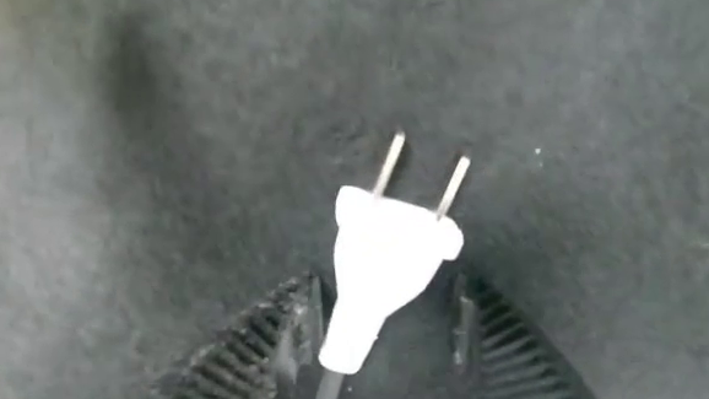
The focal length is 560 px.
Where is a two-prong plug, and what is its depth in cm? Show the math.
Position in the image: (390, 241)
Opposite edges: (334, 255), (439, 266)
Size in the image = sqrt((439 - 334)**2 + (266 - 255)**2) = 106 px
Real size ~ 2.1 cm
Depth = focal length * real size / size in the image = 560 * 2.1 / 106 = 11.1 cm
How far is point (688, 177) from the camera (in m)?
0.100
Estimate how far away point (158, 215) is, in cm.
11.1
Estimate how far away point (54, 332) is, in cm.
12.6
